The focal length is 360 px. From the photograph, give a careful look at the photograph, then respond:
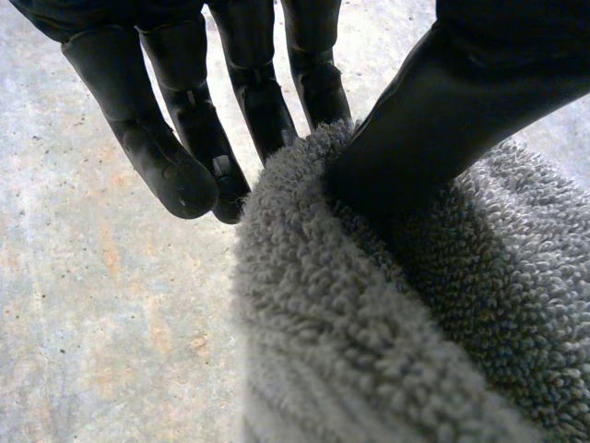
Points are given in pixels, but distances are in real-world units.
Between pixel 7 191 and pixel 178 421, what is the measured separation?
48.0cm

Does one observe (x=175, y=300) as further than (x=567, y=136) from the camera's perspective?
No

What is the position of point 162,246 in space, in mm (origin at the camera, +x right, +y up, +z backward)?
(-231, -39, -625)

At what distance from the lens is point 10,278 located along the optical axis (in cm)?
57.3

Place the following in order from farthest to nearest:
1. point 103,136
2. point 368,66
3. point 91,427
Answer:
point 368,66 > point 103,136 > point 91,427

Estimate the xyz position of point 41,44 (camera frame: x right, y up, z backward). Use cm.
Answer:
(-51.0, 36.0, -71.8)

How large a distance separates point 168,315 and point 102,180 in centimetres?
27.2

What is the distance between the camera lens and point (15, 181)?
621 millimetres

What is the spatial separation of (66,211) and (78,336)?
0.698ft

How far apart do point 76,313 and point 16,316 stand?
0.283 ft

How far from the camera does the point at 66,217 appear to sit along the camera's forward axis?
0.616 m

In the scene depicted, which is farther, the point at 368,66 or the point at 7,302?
the point at 368,66

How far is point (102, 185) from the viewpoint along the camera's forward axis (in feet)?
2.112

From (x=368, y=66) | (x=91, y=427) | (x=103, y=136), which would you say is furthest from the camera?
(x=368, y=66)

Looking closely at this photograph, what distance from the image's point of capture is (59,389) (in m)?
0.536

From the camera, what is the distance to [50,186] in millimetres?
628

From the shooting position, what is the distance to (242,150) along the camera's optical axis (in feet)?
2.305

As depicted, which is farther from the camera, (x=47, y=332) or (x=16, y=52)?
(x=16, y=52)

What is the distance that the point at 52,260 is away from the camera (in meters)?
0.590

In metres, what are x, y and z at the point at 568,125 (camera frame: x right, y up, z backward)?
(0.605, 0.219, -0.796)

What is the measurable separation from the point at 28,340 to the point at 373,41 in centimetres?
91.2

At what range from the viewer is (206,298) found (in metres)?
0.609

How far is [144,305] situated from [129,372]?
102 millimetres
